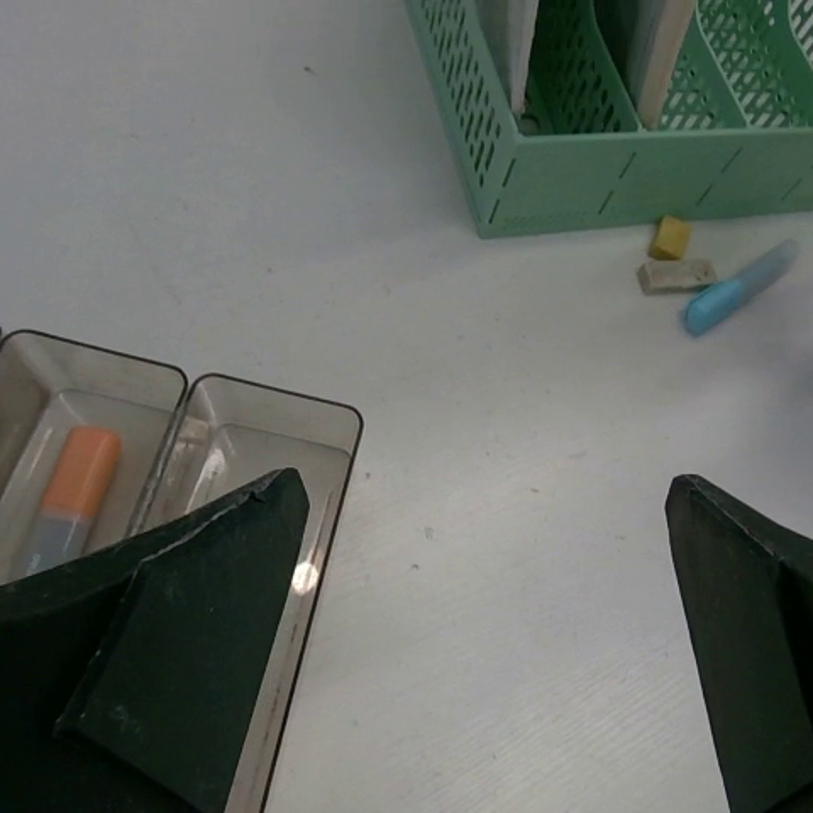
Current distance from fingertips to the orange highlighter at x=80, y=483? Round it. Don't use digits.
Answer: Ten inches.
